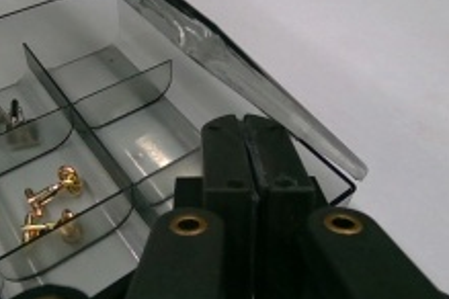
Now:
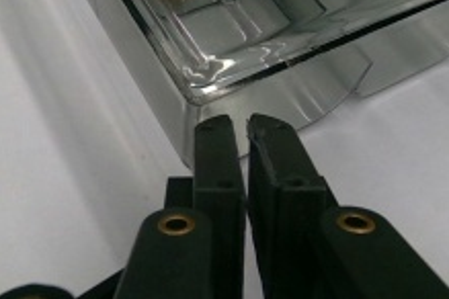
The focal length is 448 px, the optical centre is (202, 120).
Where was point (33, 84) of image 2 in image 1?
out of view
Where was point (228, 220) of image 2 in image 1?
on the gripper
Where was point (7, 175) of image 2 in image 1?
out of view
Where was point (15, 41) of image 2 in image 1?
out of view
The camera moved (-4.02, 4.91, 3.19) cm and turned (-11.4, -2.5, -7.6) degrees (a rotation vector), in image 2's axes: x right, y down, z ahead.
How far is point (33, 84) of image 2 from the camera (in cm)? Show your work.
Same point in image 1: out of view, so can't triangulate
Estimated depth: about 14.8 cm
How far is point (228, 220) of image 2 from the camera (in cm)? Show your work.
Same point in image 1: it moves with the camera, so can't triangulate
Estimated depth: about 7.5 cm
